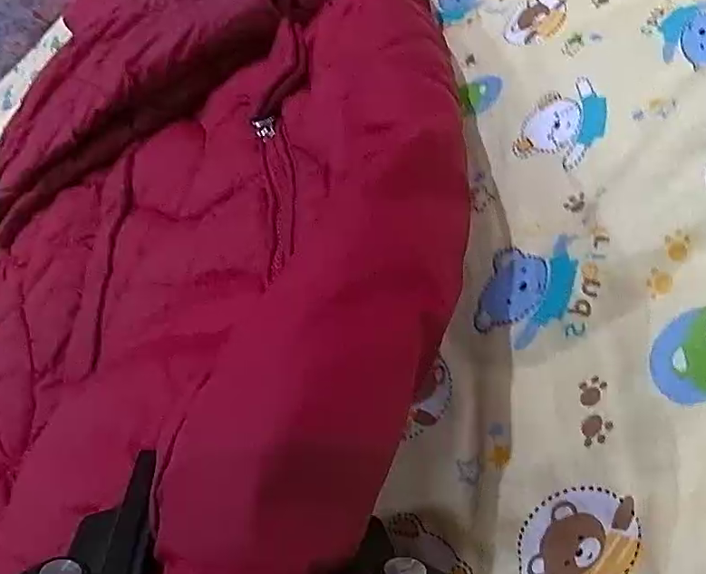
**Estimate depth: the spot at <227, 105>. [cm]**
29.6 cm

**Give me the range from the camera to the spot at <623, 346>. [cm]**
12.6 cm

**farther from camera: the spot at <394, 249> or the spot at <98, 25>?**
the spot at <98, 25>

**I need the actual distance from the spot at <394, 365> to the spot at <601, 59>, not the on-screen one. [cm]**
13.7 cm

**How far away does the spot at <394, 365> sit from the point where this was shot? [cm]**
11.5 cm

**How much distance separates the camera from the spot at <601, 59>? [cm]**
17.1 cm

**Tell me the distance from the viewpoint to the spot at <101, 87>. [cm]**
33.4 cm

